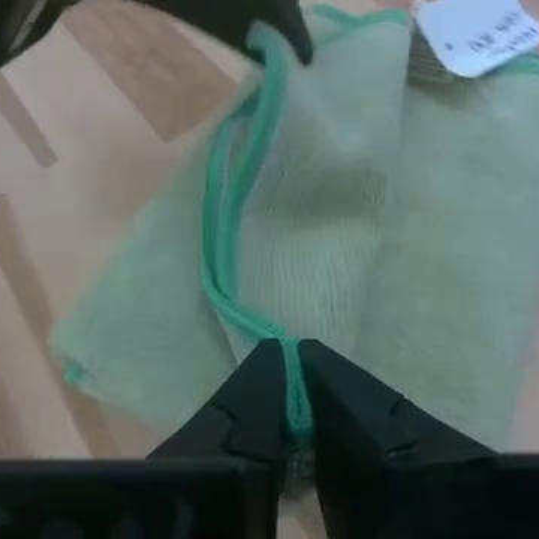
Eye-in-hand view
Question: From the camera's view, if a tape measure were pulled out from the gripper to reach the small white tag @ (478, 32), which way would it extend, left or right? Answer in JSON.
Answer: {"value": "right"}

Question: With pixel x increasing to the right, is the small white tag @ (478, 32)'s x-coordinate minus the image centre's x positive or negative? Answer in JSON.
Answer: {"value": "positive"}

